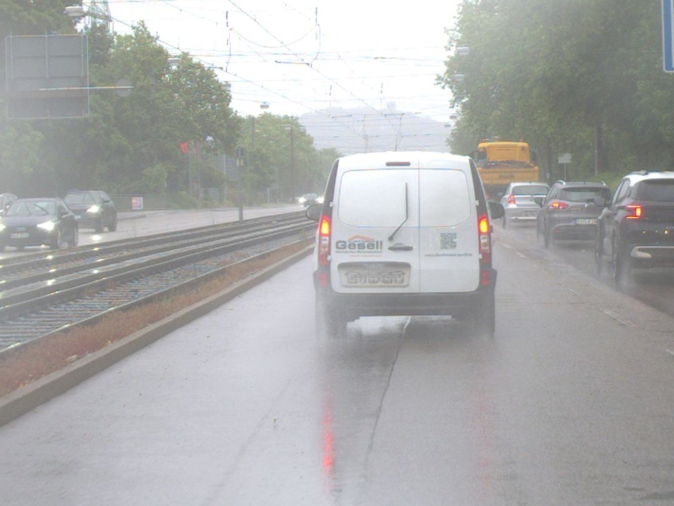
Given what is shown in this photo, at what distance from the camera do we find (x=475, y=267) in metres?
19.3

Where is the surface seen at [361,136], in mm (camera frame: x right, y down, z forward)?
(226, -1051, 19351)

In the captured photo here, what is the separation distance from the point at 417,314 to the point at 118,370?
3.40m

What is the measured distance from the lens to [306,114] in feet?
64.2

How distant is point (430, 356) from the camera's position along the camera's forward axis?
764 inches

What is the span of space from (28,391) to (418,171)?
4861 millimetres

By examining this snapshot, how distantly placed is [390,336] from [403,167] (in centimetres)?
153

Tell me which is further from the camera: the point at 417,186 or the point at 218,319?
the point at 218,319

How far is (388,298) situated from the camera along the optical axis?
1942 cm

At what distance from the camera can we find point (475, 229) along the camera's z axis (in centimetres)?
1938

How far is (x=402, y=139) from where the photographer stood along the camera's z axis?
19.4m

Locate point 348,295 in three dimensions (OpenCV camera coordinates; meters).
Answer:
(0.10, 0.38, 19.41)

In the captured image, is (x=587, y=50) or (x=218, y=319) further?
(x=587, y=50)

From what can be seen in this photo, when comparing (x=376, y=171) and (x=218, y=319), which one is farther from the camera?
(x=218, y=319)

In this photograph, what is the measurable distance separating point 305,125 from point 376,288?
162 centimetres

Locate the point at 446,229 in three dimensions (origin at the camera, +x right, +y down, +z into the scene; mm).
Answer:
(1002, -219, 19367)

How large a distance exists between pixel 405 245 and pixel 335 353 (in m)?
1.23

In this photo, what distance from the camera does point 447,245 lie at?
63.4 ft

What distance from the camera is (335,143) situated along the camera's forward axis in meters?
19.4

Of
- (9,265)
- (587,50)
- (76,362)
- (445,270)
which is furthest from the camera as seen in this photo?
(587,50)

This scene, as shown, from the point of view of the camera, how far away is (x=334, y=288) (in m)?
19.2

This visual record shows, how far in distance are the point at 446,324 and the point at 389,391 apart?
0.99 m

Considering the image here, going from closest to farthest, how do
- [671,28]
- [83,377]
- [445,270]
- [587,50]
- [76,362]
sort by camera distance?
[83,377] → [76,362] → [445,270] → [671,28] → [587,50]
